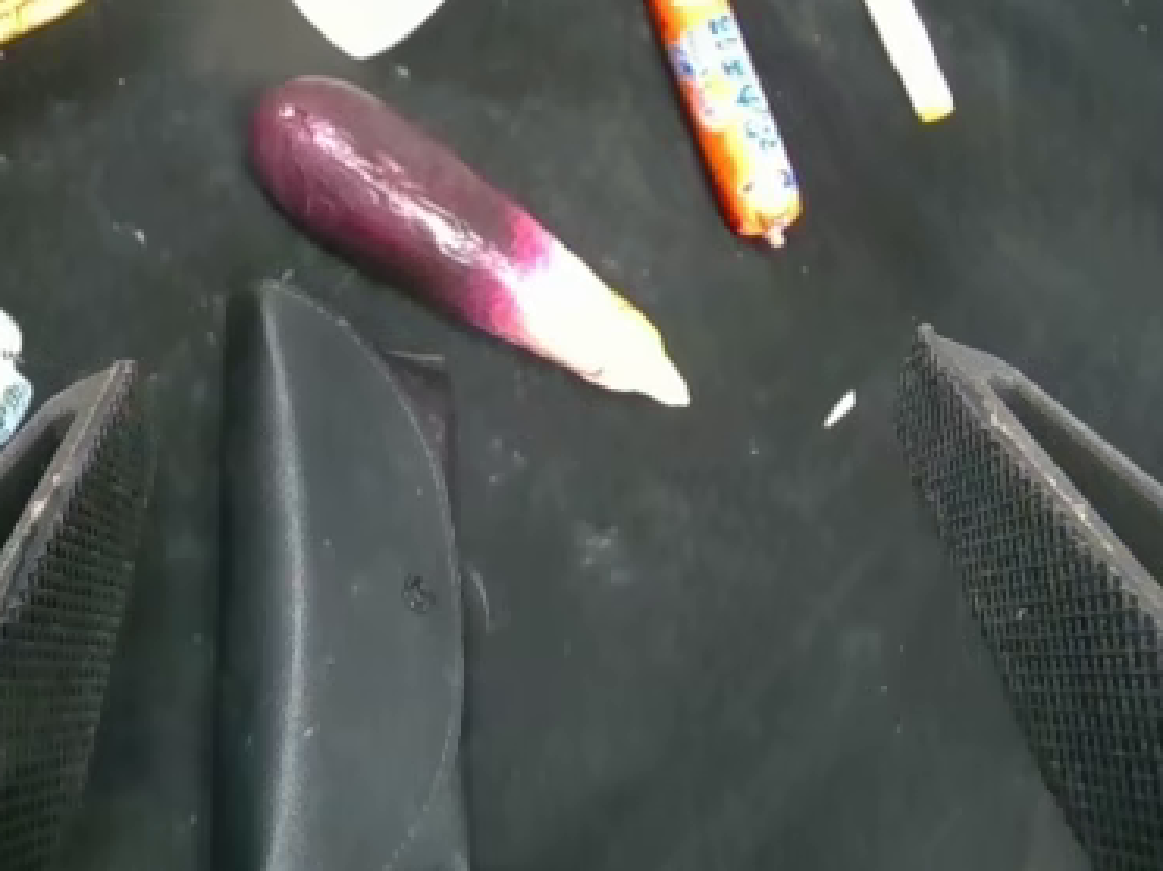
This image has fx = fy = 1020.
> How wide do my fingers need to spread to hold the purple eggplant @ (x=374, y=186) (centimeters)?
It's about 4.1 centimeters across.
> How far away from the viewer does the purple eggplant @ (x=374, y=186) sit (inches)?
That's 12.1 inches.
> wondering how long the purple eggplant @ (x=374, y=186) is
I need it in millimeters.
My estimate is 174 millimeters.
